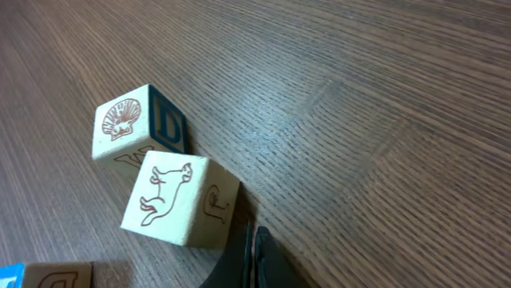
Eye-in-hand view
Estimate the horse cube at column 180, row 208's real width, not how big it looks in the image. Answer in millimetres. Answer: That'd be about 40 millimetres.
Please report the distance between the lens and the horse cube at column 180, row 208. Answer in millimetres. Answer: That's 87 millimetres.
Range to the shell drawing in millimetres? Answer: The depth is 115 millimetres.
